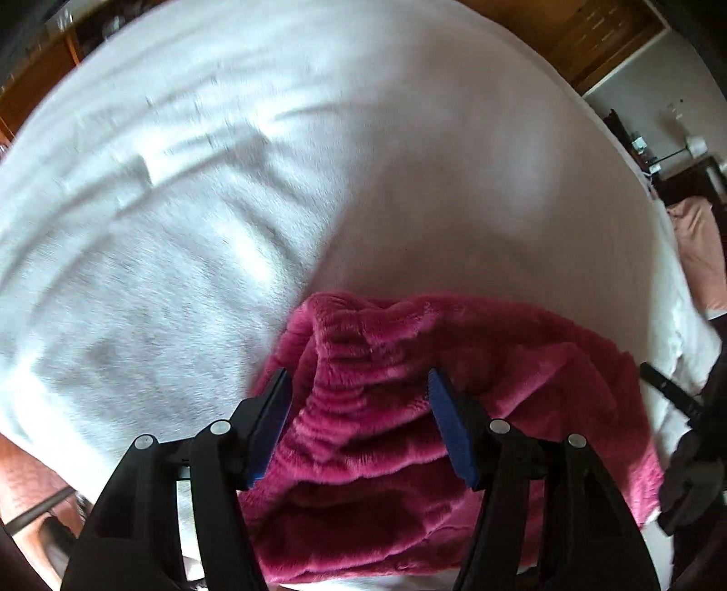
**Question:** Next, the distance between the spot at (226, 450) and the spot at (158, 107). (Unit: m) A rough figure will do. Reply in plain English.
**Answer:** A straight line from the spot at (226, 450) to the spot at (158, 107) would be 0.24 metres long.

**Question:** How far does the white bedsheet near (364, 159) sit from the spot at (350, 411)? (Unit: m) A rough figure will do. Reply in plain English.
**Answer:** In the real scene, the spot at (350, 411) and the white bedsheet near (364, 159) are separated by 0.16 metres, point to point.

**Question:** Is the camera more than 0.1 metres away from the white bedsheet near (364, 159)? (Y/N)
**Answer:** Y

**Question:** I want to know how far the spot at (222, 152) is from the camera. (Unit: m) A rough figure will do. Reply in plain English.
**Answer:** Seen from the camera, the spot at (222, 152) lies at a depth of 0.16 metres.

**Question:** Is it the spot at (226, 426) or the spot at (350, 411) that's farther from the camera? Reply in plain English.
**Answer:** When the spot at (226, 426) and the spot at (350, 411) are compared by camera distance, the farther is the spot at (350, 411).

